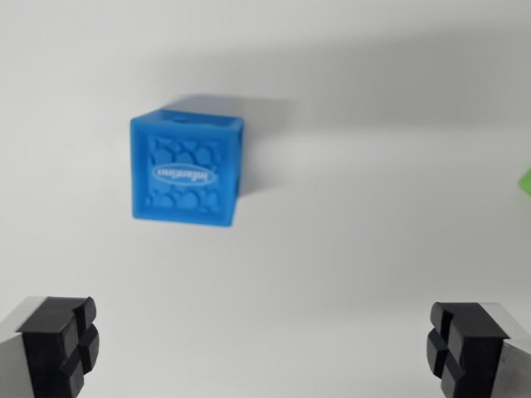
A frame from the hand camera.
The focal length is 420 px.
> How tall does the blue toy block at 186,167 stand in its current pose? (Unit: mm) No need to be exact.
53 mm
